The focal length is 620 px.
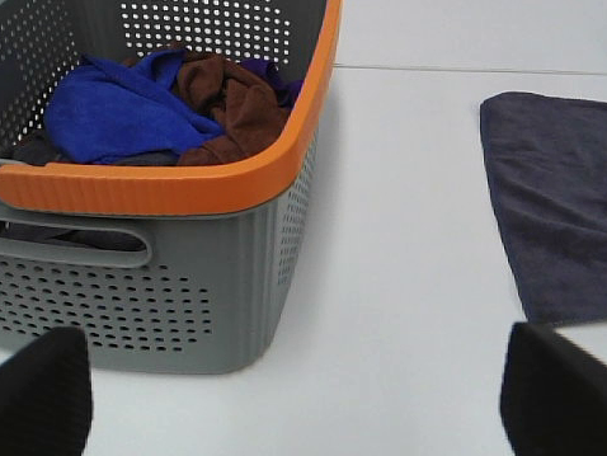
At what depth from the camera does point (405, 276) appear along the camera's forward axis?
0.509 metres

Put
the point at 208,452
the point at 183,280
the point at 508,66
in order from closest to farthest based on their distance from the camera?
the point at 183,280
the point at 208,452
the point at 508,66

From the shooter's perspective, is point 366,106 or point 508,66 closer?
point 366,106

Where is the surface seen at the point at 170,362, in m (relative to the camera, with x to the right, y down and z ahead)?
(-0.088, 0.089, 0.420)

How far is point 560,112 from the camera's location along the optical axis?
682mm

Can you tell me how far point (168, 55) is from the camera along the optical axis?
55.8cm

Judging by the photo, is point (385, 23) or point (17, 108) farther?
point (385, 23)

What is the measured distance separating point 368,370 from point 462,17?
1.931 feet

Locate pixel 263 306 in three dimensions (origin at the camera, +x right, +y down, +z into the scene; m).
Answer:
(-0.026, 0.050, 0.401)

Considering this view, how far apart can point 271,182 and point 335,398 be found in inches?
7.38

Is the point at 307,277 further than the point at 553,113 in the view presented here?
No

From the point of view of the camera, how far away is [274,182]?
30.9 cm

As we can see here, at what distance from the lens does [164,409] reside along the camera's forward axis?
0.418m

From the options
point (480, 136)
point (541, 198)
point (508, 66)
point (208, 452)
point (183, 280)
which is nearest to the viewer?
point (183, 280)

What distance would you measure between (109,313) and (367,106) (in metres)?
0.405

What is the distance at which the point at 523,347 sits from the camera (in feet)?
0.371

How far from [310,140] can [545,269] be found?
0.273m

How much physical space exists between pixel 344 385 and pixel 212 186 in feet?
0.669

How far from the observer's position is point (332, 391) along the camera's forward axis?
0.432 m

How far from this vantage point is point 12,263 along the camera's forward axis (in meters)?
0.354

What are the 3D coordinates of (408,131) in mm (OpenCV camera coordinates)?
(110, -101, 654)

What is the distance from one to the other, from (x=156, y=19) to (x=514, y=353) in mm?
586

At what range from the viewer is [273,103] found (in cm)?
52.6
